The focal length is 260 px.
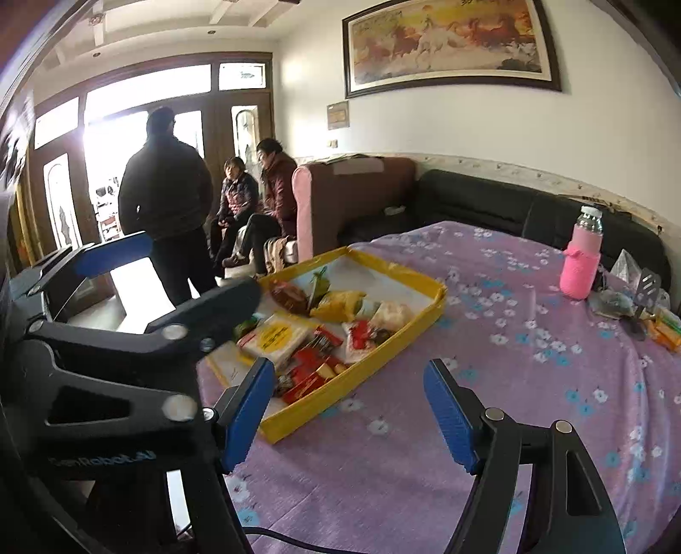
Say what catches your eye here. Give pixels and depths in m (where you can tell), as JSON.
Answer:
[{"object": "yellow circle", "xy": [274, 336], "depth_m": 0.314}, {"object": "black sofa", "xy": [468, 200], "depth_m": 1.456}, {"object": "yellow-rimmed tray", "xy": [438, 298], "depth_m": 0.344}, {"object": "pink-sleeved bottle", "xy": [580, 255]}]

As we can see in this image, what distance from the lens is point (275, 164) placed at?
1676 millimetres

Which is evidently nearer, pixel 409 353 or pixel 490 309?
pixel 409 353

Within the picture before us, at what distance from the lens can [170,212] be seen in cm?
101.8

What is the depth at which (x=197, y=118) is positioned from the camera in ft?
7.022

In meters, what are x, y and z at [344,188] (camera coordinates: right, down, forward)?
(-0.016, -0.621, 1.479)

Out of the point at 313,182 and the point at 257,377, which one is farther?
the point at 313,182

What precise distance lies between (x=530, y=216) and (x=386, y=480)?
154.2cm

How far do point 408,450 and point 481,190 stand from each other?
1630 millimetres

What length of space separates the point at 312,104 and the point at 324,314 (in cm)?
293.5

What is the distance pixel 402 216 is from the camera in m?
1.680

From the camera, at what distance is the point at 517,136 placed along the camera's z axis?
3.965ft

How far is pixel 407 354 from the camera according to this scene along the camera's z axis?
31.4cm

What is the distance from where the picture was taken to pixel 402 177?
1.771 m

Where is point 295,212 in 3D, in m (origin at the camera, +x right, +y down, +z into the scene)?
(-0.362, -0.561, 1.737)

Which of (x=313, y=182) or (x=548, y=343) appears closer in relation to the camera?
(x=548, y=343)

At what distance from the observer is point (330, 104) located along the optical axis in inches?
86.35

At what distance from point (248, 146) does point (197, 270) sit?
2.294 metres
